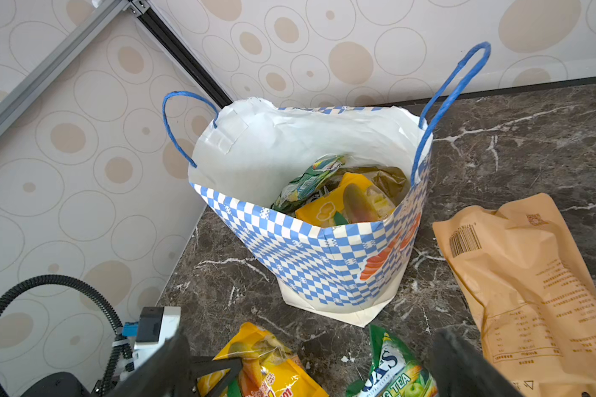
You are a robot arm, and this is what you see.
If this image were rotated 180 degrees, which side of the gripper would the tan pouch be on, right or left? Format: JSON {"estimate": "left"}
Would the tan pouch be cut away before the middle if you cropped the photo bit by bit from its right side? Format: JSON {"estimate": "yes"}
